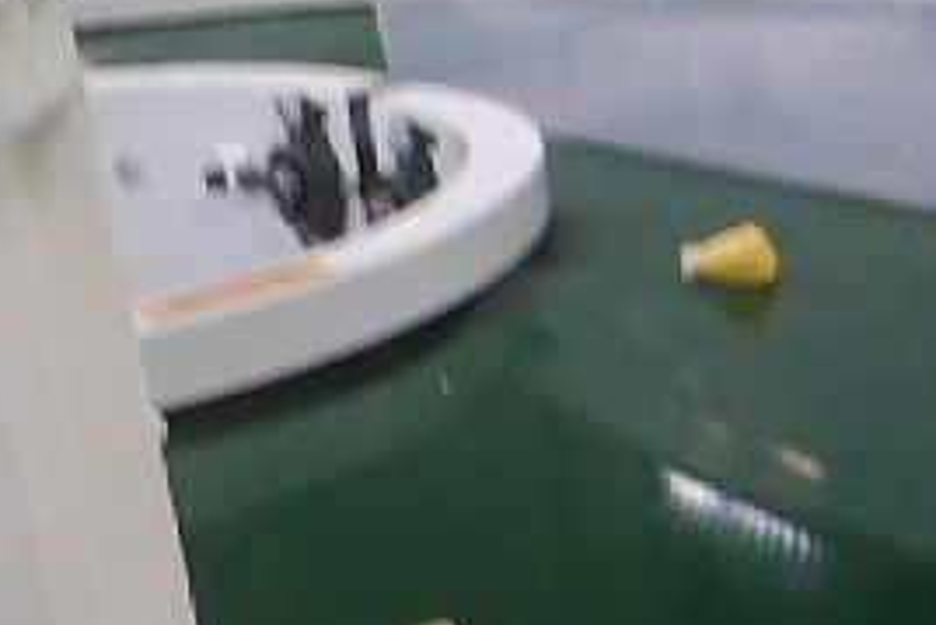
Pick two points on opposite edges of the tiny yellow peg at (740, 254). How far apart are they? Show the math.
True span: about 4.7 cm
Edges: (679, 254), (777, 254)
Span in the image = 777 - 679 = 98 px
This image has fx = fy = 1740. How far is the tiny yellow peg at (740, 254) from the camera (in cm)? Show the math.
Distance = focal length * true span / span in the image = 1740 * 4.7 / 98 = 83.4 cm
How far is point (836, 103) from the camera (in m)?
0.90
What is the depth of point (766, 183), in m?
0.95
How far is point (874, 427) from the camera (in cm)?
63.0
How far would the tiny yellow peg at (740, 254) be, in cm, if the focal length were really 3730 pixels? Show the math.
Distance = focal length * true span / span in the image = 3730 * 4.7 / 98 = 178.9 cm
